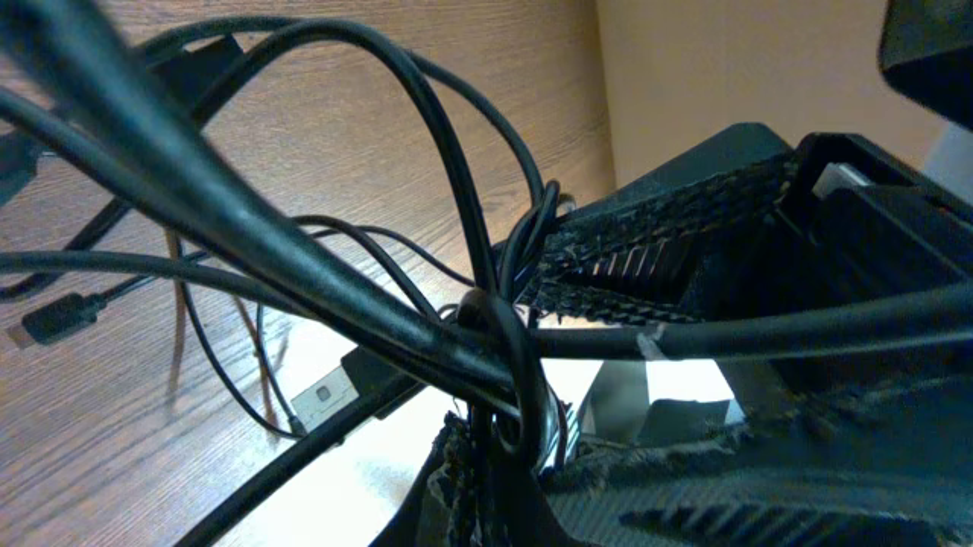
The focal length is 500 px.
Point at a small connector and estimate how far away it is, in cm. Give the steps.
Location: (52, 324)
Edges: (57, 299), (73, 334)
Size in pixels = √((73 - 57)² + (334 - 299)²) = 38 px
True size ≈ 1.7 cm
Distance from the camera = focal length · true size / size in pixels = 500 · 1.7 / 38 = 22.4 cm
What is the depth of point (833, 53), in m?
0.644
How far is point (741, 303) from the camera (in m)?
0.142
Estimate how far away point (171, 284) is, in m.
0.259
